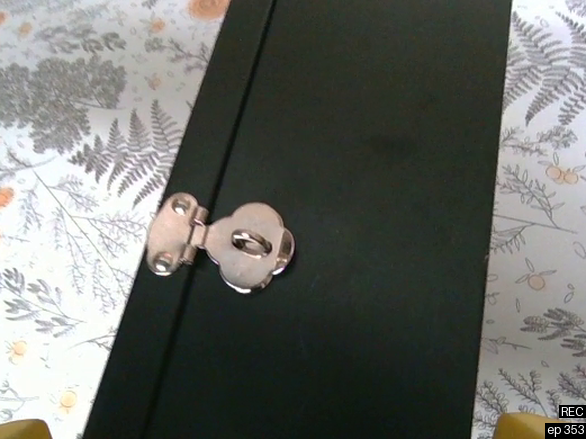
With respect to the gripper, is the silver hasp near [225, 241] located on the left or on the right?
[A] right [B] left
[B] left
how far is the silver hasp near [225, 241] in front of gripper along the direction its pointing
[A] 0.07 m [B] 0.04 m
[B] 0.04 m
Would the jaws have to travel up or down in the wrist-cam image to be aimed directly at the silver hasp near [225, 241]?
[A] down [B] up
[B] up
